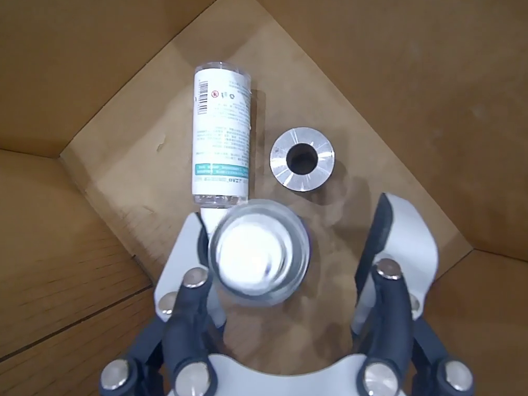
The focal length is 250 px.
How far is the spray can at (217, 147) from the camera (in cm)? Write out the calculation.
Physical size: about 3.9 cm
Opposite edges: (192, 147), (249, 148)
Apparent size = sqrt((249 - 192)^2 + (148 - 147)^2) = 57 px
Distance from the camera = focal length * physical size / apparent size = 250 * 3.9 / 57 = 17.1 cm
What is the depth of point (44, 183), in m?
0.189
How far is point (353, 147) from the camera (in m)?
0.205
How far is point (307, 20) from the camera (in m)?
0.160
